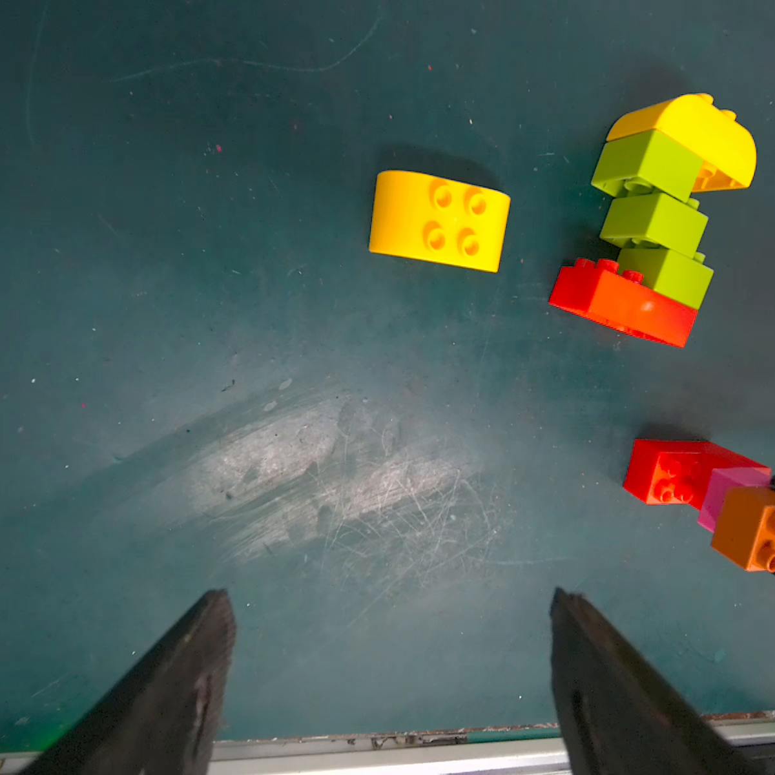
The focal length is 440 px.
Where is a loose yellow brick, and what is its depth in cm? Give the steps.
Location: (440, 219)
Edges: (373, 209), (505, 231)
Apparent size = sqrt((505 - 373)**2 + (231 - 209)**2) = 134 px
True size ~ 5.9 cm
Depth = focal length * true size / apparent size = 440 * 5.9 / 134 = 19.4 cm
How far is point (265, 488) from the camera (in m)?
0.211
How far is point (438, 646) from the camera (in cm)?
26.5
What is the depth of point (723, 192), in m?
0.245
